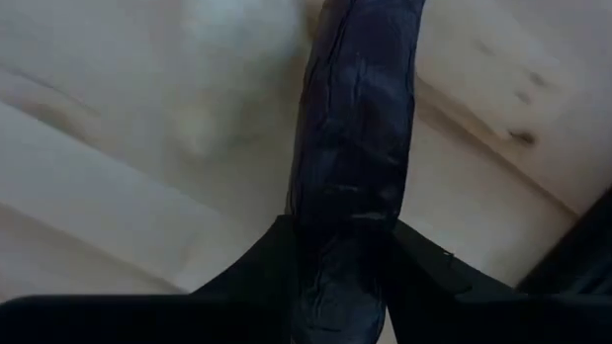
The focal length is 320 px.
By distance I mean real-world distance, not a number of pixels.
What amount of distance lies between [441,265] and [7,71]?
0.160 m

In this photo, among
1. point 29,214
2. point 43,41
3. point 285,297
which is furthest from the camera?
point 29,214

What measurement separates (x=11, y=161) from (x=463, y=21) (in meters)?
0.191

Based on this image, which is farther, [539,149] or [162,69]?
[539,149]

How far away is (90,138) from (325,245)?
10.7 centimetres

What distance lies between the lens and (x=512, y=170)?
152 millimetres

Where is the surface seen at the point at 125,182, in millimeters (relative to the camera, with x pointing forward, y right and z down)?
(138, -77, 4)

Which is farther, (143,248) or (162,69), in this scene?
(143,248)

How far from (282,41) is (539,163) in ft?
0.434

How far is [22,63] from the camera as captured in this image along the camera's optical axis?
0.393ft

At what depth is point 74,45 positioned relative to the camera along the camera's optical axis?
119 mm

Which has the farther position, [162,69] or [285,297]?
[162,69]

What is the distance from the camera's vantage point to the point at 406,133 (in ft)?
0.286

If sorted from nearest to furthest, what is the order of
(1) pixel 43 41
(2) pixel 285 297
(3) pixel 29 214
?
1. (2) pixel 285 297
2. (1) pixel 43 41
3. (3) pixel 29 214

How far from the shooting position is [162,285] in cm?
15.5

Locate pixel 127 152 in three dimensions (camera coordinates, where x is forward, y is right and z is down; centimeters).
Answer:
(13.4, -7.4, -0.8)

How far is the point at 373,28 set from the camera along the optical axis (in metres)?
0.084

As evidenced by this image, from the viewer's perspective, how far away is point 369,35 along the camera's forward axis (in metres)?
0.084

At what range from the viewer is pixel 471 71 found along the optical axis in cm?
13.5

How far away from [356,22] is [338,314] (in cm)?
8.1

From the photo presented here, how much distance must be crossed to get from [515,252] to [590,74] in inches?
3.59

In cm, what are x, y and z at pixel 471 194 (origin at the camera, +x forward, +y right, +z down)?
(15.4, 8.0, 1.1)

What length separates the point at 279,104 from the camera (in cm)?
13.3
